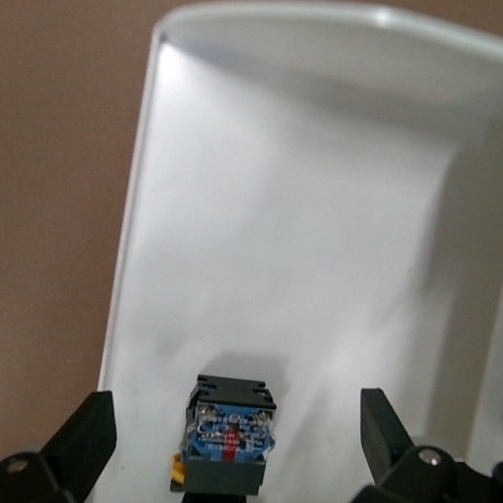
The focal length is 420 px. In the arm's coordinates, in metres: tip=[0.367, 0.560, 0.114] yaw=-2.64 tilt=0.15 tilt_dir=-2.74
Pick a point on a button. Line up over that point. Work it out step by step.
Button: at (229, 438)
Spot straight below the gripper: (230, 359)
Offset right in the picture ≈ -0.003 m
Offset up in the picture ≈ -0.020 m
Picture right, in the arm's axes = (cos(yaw), sin(yaw)) = (cos(-2.64), sin(-2.64)) = (-0.877, -0.481)
Picture up, in the arm's axes = (-sin(yaw), cos(yaw)) = (0.481, -0.877)
Move = offset right × picture right + offset up × picture up = -0.003 × (-0.877, -0.481) + (-0.020) × (0.481, -0.877) = (-0.007, 0.019) m
New position = tip + move = (0.367, 0.560) + (-0.007, 0.019) = (0.360, 0.579) m
Distance to move = √((-0.007)² + 0.019²) = 0.02025 m
Lined up already (within 0.02 m)? 0.02025 ≥ 0.02, so no
